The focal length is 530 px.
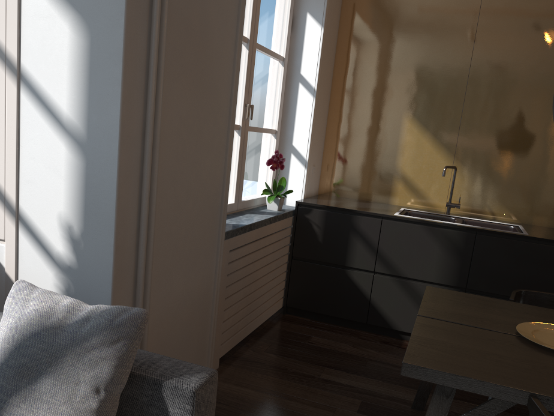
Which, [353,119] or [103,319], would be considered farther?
[353,119]

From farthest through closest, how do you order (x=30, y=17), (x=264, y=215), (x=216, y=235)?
(x=264, y=215), (x=216, y=235), (x=30, y=17)

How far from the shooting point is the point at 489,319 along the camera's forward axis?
225 centimetres

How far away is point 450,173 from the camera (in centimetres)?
423

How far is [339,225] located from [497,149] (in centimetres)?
138

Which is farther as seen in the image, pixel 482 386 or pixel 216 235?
pixel 216 235

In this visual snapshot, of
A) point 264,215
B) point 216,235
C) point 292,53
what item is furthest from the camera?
point 292,53

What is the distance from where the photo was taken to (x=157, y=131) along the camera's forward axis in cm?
205

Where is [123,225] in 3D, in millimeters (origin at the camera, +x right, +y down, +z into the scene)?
(-570, 65, 1973)

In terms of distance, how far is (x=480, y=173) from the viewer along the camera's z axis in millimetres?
4150

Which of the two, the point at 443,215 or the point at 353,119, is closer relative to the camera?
the point at 443,215

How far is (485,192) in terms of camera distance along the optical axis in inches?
164

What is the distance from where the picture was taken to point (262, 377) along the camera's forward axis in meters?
2.95

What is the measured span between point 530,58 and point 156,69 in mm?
3106

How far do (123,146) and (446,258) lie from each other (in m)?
2.48

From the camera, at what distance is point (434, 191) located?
428 centimetres

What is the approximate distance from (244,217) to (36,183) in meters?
1.54

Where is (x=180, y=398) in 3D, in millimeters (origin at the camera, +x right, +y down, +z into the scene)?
(-267, 529, 1442)

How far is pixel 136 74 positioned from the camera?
1.93m

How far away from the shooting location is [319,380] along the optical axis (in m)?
3.00

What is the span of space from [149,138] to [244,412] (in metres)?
1.42

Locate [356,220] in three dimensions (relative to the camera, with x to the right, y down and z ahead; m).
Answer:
(0.57, 0.09, 3.80)

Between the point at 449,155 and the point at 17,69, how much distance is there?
321cm
